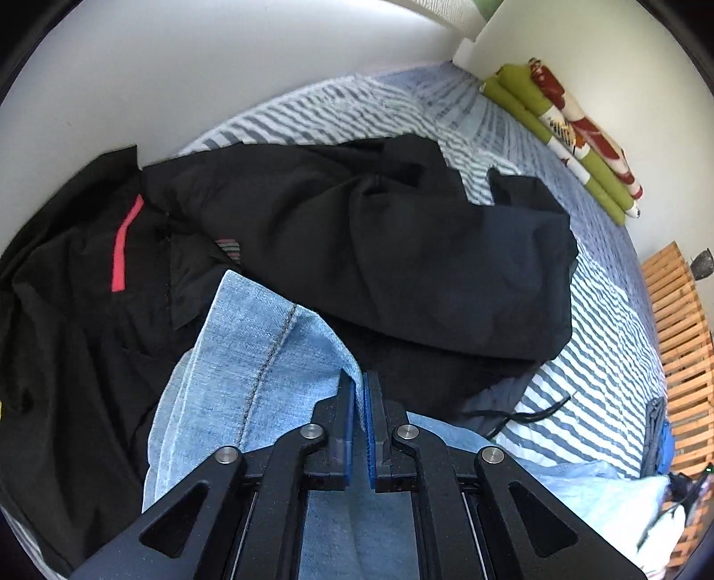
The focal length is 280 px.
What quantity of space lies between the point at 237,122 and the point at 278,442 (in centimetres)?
36.5

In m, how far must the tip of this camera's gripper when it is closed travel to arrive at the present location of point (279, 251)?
0.089

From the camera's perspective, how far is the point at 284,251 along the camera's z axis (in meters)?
0.165

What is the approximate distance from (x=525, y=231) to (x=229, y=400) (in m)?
0.250

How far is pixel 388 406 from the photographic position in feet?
0.299

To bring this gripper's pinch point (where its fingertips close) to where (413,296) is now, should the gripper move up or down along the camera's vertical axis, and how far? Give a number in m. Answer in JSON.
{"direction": "up", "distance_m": 0.039}

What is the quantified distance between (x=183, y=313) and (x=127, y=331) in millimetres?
46

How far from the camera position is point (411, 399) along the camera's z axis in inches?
6.66

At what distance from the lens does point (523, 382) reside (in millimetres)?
232

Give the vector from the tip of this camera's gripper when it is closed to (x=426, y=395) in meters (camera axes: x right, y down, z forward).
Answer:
(0.047, 0.027, 0.043)

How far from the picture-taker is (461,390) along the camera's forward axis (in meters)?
0.187

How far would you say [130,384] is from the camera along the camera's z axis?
0.392 ft

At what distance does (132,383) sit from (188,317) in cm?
5.8

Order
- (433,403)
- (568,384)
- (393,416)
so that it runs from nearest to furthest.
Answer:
(393,416) < (433,403) < (568,384)

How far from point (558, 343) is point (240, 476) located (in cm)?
27.1

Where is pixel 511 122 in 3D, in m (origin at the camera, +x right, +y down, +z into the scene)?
(0.590, -0.693, 0.764)

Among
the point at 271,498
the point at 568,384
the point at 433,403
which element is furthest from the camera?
the point at 568,384

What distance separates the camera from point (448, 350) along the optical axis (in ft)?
0.604

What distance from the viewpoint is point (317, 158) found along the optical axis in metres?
0.211

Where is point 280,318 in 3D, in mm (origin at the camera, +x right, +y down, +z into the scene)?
(-33, 7, 116)

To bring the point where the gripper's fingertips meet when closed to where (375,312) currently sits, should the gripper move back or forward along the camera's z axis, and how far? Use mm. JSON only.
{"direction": "forward", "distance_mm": 43}

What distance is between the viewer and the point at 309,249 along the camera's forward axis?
170 millimetres

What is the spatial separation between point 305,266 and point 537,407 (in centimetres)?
28.9

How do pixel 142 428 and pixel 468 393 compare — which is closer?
pixel 142 428

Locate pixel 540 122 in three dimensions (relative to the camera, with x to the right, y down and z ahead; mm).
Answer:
(759, -748, 767)

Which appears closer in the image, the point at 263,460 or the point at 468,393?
the point at 263,460
